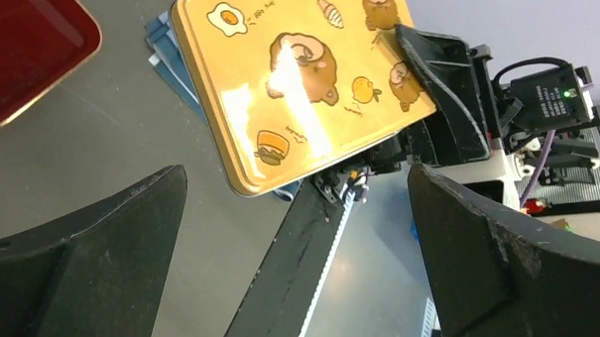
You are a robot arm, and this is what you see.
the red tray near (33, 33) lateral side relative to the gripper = Left
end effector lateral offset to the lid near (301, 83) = 4 millimetres to the right
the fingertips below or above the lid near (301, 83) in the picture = Below
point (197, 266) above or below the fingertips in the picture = Below
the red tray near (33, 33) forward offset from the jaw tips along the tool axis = 229 millimetres
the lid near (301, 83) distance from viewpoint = 232 millimetres
